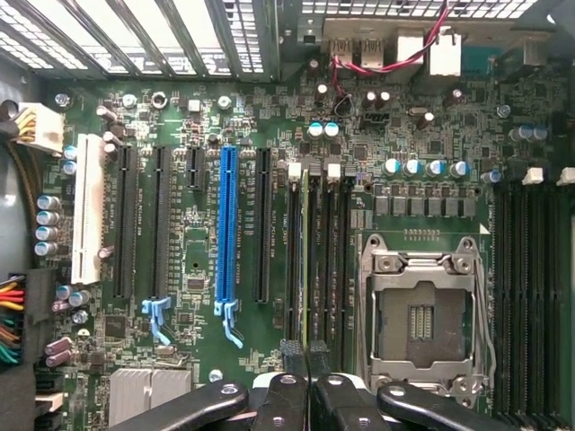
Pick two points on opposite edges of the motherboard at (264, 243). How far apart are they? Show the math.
Physical span ~ 32.1 cm
Edge pixels: (36, 246), (568, 241)
Span in the image = sqrt((568 - 36)**2 + (246 - 241)**2) = 532 px
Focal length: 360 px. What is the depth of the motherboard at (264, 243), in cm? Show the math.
Depth = focal length * physical span / span in the image = 360 * 32.1 / 532 = 21.7 cm
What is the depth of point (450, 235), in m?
0.215
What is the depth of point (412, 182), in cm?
21.6
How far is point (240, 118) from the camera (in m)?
0.218
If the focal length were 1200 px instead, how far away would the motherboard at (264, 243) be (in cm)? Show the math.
Depth = focal length * physical span / span in the image = 1200 * 32.1 / 532 = 72.4 cm
